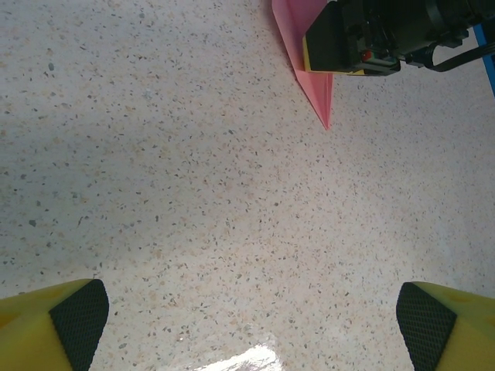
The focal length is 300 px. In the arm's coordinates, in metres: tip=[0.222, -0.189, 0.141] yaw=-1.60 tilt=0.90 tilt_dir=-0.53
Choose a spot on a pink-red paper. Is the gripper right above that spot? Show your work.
Pink-red paper: at (295, 15)
Where the gripper would land: (152, 282)
Error right in the picture: about 0.119 m
Error up in the picture: about 0.272 m
Picture right, in the arm's axes = (cos(yaw), sin(yaw)) = (cos(-1.60), sin(-1.60)) = (-0.029, -1.000)
Picture up, in the arm's axes = (-sin(yaw), cos(yaw)) = (1.000, -0.029)
Move = error right * picture right + error up * picture up = 0.119 * (-0.029, -1.000) + 0.272 * (1.000, -0.029) = (0.269, -0.127) m
New position = tip + move = (0.222, -0.189) + (0.269, -0.127) = (0.491, -0.316) m
Distance to move = sqrt(0.269^2 + (-0.127)^2) = 0.297 m
Lined up (within 0.02 m)? 0.297 >= 0.02, so no
